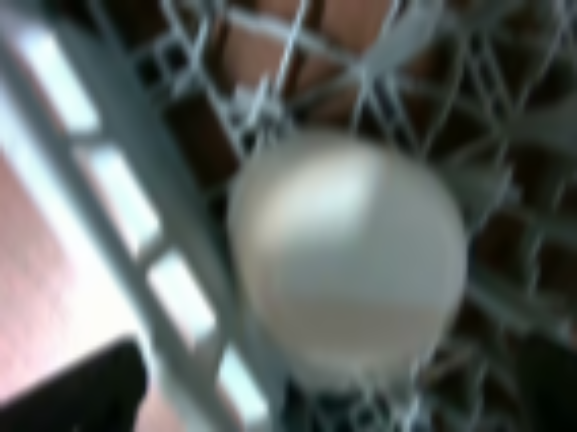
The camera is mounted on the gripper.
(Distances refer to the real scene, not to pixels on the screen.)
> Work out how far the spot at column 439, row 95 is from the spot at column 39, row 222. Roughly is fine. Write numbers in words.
Twenty centimetres.
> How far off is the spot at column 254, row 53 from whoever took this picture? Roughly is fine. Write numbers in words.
Eighteen centimetres.
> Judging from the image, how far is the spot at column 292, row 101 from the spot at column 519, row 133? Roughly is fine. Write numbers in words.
Eleven centimetres.
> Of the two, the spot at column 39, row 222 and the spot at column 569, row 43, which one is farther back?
The spot at column 39, row 222.
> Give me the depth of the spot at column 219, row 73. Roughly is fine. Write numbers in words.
Eighteen centimetres.
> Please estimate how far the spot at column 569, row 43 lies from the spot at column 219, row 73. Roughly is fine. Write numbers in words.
Seventeen centimetres.
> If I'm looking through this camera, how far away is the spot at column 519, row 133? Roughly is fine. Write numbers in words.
Eighteen centimetres.
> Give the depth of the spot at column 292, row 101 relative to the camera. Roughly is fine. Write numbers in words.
Eighteen centimetres.
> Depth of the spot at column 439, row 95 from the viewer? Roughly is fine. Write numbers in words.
Eighteen centimetres.
